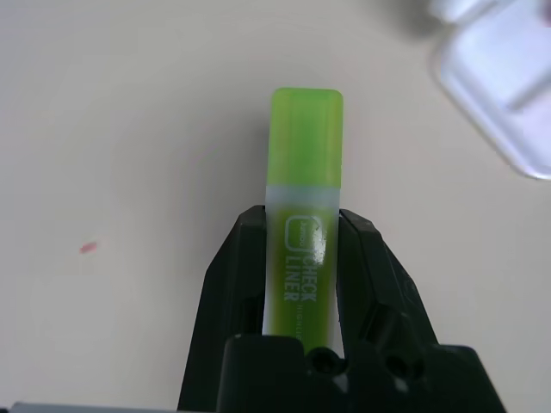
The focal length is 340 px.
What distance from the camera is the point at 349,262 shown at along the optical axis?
0.328ft

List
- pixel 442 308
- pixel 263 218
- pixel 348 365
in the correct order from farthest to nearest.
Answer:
pixel 442 308 → pixel 263 218 → pixel 348 365

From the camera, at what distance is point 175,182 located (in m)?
0.168

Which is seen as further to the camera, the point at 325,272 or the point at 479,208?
the point at 479,208

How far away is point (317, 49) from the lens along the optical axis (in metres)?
0.169

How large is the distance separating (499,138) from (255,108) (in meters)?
0.118

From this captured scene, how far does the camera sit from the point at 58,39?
0.179 metres

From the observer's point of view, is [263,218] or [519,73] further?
[519,73]

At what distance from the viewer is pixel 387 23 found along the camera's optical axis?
16.8 cm

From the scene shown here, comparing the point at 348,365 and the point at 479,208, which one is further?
the point at 479,208

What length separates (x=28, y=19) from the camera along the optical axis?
18.0 centimetres

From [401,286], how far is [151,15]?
18.0 centimetres

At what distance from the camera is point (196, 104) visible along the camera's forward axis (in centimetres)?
17.0

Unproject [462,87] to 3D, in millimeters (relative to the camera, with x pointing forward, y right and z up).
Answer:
(162, 90, 58)

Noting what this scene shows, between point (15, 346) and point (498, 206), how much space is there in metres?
0.239

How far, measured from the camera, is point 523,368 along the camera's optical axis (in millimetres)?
151

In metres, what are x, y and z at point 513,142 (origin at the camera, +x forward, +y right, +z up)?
(0.159, 0.113, 0.031)

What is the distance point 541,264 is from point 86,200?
0.722ft

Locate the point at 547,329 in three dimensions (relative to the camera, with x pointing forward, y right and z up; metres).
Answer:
(0.152, 0.123, -0.055)

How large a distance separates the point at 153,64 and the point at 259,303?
0.148 meters

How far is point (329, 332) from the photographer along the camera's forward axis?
0.352 feet

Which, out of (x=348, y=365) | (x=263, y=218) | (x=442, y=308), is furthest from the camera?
(x=442, y=308)

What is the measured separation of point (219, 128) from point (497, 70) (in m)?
0.137
